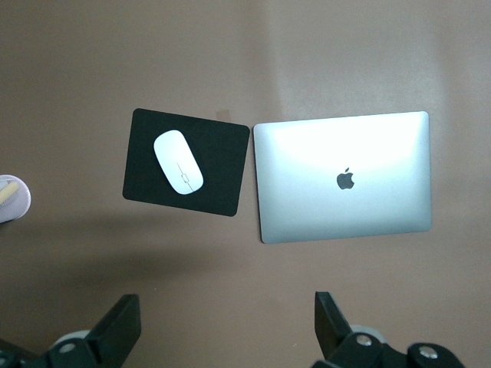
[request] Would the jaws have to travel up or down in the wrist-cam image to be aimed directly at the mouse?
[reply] up
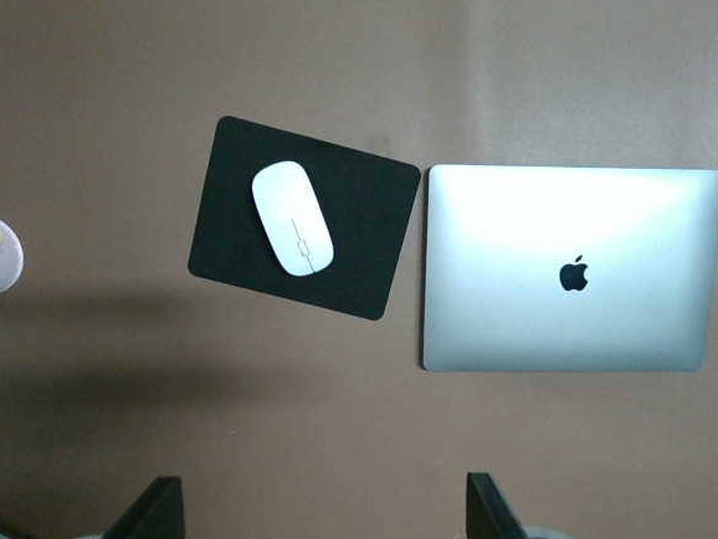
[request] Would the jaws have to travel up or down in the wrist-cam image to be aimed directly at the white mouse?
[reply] up
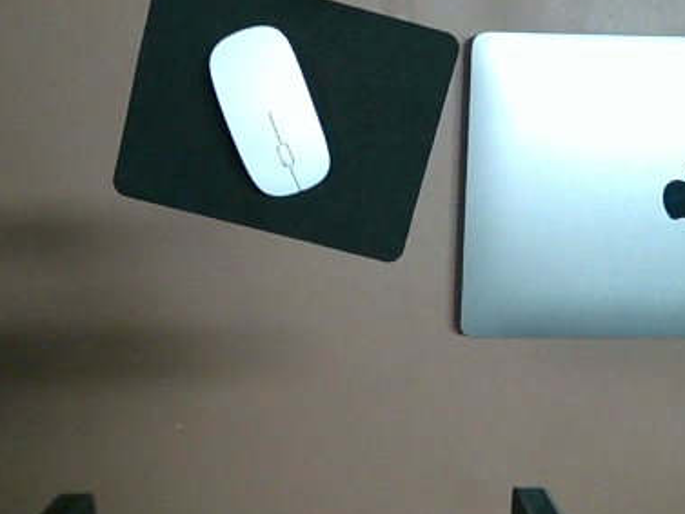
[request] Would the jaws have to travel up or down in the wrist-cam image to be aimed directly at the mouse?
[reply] up
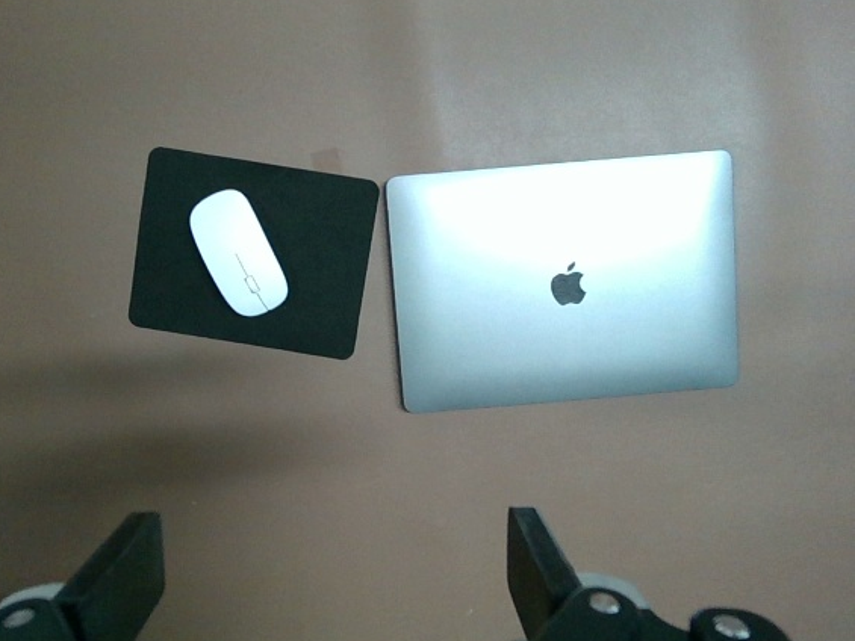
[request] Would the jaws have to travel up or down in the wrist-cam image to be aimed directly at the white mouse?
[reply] up
